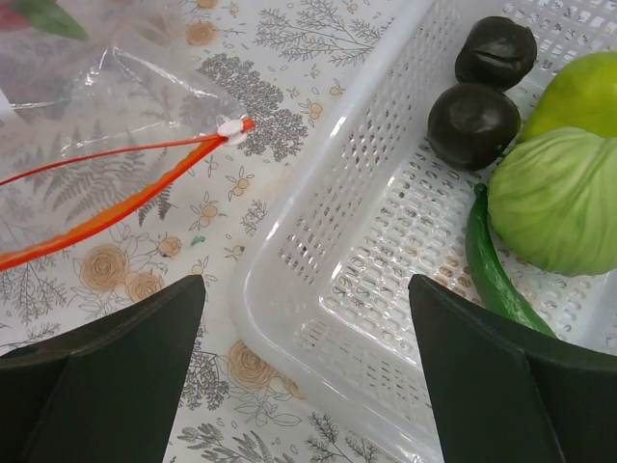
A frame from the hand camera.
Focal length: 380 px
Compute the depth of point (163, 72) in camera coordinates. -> ~35.7cm
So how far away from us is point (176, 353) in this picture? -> ~12.0cm
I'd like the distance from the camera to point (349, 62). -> ~35.2cm
